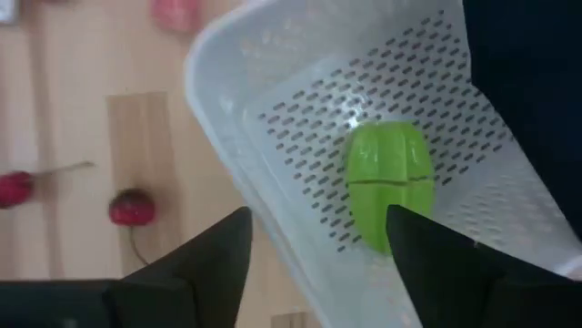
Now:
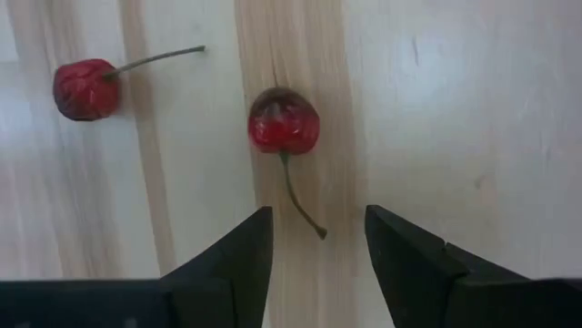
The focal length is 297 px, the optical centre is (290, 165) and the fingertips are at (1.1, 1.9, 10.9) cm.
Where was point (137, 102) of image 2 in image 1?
[45, 193]
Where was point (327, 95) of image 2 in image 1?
[163, 189]
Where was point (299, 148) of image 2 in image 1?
[139, 223]
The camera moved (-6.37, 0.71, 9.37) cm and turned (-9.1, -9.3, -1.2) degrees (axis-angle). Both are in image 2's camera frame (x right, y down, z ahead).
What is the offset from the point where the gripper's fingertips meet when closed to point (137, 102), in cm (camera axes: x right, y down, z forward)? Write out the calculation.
Same point in image 1: (45, 193)
Lens distortion: small
Corrected for the turn = (45, 193) rotated by (9.1, 9.3, 1.2) degrees = (117, 141)
Shift in y = 141 - 102 = 39 px
Pixels from centre = 141 - 165 = -24 px
Depth = (focal length * move down - pixels from centre * move ahead) / shift = (297 * 0.71 - (-24) * 9.37) / 39 = (210.87 - (-224.88)) / 39 = 435.75 / 39 = 11.2 cm
Right of the camera = (x - centre x) * depth / focal length = (137 - 290) * 11.2 / 297 = -5.8 cm
Down from the camera = (y - centre y) * depth / focal length = (102 - 165) * 11.2 / 297 = -2.4 cm
From the fingertips = (right, down, depth) - fingertips = (-5.8, -2.4, 11.2) - (1.1, 1.9, 10.9) = (-6.9, -4.3, 0.3) cm
Would closing now pinch that exact spot? no
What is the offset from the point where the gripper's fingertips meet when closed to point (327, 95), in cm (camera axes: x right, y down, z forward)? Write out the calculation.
Same point in image 1: (163, 189)
Lens distortion: small
Corrected for the turn = (163, 189) rotated by (9.1, 9.3, 1.2) degrees = (217, 140)
Shift in x = 217 - 327 = -110 px
Pixels from centre = 217 - 290 = -73 px
Depth = (focal length * move right - pixels from centre * move ahead) / shift = (297 * (-6.37) - (-73) * 9.37) / (-110) = (-1891.89 - (-684.01)) / (-110) = -1207.88 / (-110) = 11.0 cm
Right of the camera = (x - centre x) * depth / focal length = (327 - 290) * 11.0 / 297 = 1.4 cm
Down from the camera = (y - centre y) * depth / focal length = (95 - 165) * 11.0 / 297 = -2.6 cm
From the fingertips = (right, down, depth) - fingertips = (1.4, -2.6, 11.0) - (1.1, 1.9, 10.9) = (0.3, -4.5, 0.1) cm
Would closing now pinch that exact spot? no
